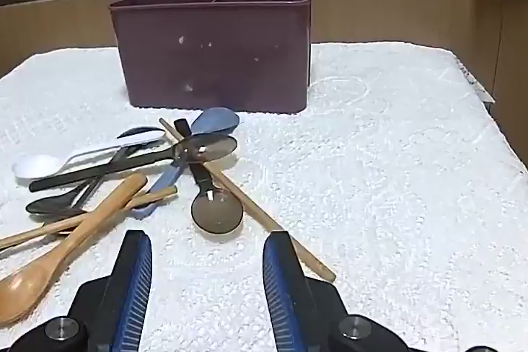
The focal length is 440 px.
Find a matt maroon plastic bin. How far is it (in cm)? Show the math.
Pixel: (230, 45)
Endpoints: (117, 44), (309, 48)
Span in pixels = √((309 − 117)² + (48 − 44)²) = 192 px
Actual span ≈ 17.8 cm
Distance from the camera = focal length × actual span ÷ span in pixels = 440 × 17.8 ÷ 192 = 40.8 cm
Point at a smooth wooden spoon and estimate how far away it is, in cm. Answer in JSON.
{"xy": [14, 296], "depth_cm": 21.9}
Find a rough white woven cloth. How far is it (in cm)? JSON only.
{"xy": [394, 175], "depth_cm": 30.4}
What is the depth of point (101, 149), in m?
0.36
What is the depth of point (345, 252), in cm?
24.6
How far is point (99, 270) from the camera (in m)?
0.25
